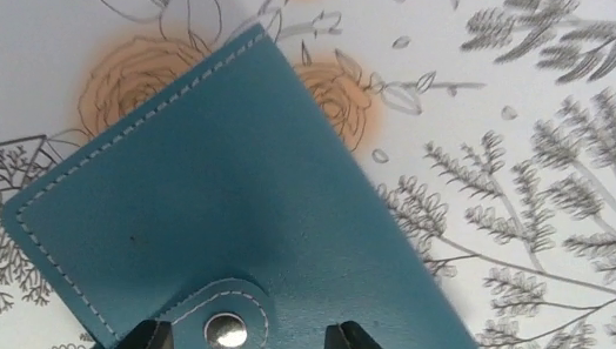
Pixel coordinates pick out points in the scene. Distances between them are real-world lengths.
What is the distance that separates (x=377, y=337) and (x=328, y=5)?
0.08 m

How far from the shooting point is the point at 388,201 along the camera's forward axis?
141 mm

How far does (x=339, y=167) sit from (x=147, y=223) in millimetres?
45

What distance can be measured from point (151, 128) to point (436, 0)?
0.08m

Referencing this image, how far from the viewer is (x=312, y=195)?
0.12 m

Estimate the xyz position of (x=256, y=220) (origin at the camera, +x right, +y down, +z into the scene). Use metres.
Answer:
(-0.012, 0.010, 0.115)

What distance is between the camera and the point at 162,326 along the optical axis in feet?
0.30

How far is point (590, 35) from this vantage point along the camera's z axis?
147 millimetres

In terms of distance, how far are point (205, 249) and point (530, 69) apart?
9.9 cm

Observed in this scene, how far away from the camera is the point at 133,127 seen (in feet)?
0.35

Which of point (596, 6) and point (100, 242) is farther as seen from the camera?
point (596, 6)

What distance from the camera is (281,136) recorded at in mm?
114

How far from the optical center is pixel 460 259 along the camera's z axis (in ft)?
0.48

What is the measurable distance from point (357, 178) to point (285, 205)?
0.02 metres

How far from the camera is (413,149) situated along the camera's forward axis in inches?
5.53

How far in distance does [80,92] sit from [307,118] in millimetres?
57

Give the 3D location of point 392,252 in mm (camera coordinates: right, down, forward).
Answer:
(19, 18, 125)

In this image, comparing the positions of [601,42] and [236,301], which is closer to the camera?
[236,301]

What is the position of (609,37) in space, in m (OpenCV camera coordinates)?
(0.081, -0.037, 0.148)

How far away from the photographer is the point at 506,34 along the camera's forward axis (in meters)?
0.14
